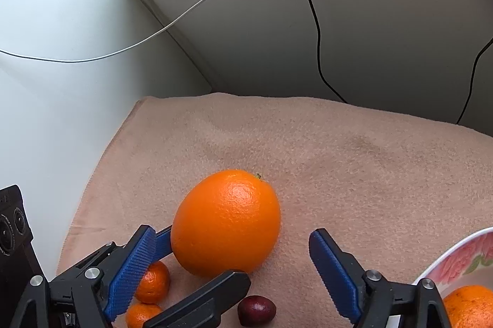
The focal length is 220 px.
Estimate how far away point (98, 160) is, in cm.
29.8
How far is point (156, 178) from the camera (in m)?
0.23
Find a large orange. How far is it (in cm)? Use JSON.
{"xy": [226, 225], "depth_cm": 11.0}
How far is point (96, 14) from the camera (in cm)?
22.1
